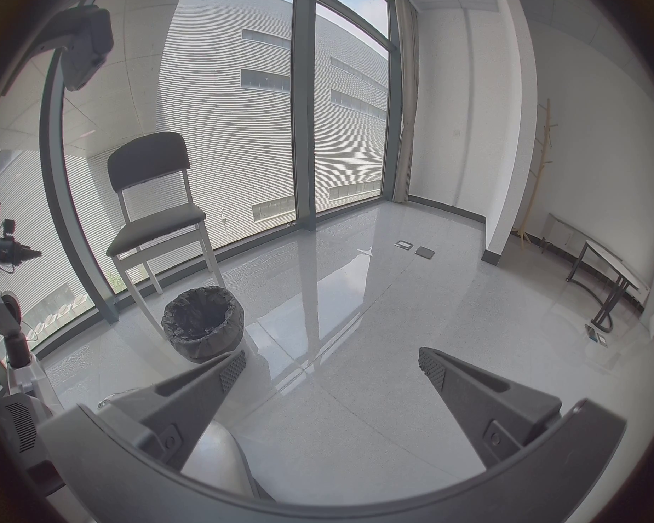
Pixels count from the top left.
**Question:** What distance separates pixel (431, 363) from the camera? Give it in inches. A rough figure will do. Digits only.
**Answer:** 3

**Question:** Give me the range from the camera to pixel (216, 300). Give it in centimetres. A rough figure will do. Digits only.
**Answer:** 54

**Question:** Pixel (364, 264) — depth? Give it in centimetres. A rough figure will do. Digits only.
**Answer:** 110

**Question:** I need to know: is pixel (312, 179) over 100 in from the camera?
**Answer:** no

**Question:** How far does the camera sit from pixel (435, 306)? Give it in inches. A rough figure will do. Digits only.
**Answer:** 31

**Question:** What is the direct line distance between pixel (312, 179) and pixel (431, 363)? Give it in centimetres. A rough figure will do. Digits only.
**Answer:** 140

